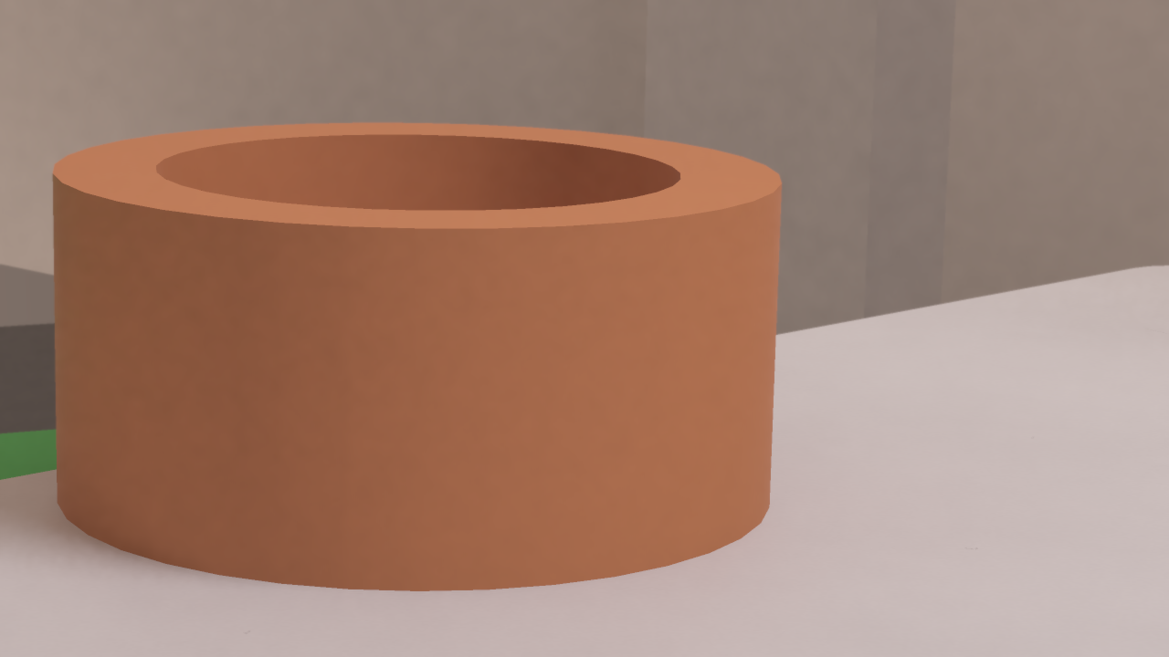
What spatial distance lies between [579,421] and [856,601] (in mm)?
43

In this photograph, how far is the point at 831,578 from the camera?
1.249ft

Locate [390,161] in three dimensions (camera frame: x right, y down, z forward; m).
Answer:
(-0.031, -0.027, 0.449)

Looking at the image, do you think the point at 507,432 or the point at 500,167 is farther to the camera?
the point at 500,167

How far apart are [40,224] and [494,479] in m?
5.14

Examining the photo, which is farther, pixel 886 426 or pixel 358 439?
pixel 886 426

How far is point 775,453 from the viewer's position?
0.45 meters

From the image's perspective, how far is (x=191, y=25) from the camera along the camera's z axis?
5.05 m

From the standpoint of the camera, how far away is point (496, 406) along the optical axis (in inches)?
14.44

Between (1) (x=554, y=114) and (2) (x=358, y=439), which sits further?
(1) (x=554, y=114)

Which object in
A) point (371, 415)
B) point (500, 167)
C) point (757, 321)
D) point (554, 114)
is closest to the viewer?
point (371, 415)

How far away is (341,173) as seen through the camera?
1.468ft

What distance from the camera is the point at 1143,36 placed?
12.542 ft

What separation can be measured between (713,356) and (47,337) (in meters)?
4.54

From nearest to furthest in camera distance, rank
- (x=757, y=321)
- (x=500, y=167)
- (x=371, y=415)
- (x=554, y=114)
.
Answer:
(x=371, y=415) → (x=757, y=321) → (x=500, y=167) → (x=554, y=114)

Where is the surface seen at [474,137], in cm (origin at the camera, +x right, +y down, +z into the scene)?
(-1.7, -3.0, 44.9)

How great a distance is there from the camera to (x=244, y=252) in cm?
36.5

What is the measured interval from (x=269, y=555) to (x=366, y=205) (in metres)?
0.09

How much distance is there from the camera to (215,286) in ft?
1.21

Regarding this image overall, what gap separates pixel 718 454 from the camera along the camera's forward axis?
1.279ft

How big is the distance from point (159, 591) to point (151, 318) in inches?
1.43

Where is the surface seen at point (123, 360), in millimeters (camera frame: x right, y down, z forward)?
(-62, 4, 380)
